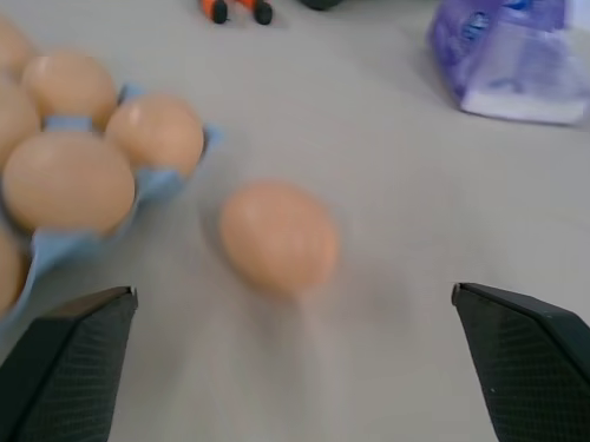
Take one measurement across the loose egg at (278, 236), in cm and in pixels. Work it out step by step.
Real size ≈ 4.8 cm
Edges: (225, 204), (333, 269)
Apparent size = sqrt((333 - 225)^2 + (269 - 204)^2) = 126 px
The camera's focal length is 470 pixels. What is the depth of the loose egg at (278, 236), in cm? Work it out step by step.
Distance = focal length * real size / apparent size = 470 * 4.8 / 126 = 17.9 cm
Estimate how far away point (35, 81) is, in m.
0.202
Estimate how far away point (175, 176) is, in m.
0.193
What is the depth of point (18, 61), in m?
0.218
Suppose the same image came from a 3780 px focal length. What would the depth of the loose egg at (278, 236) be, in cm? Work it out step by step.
Distance = focal length * real size / apparent size = 3780 * 4.8 / 126 = 144.0 cm
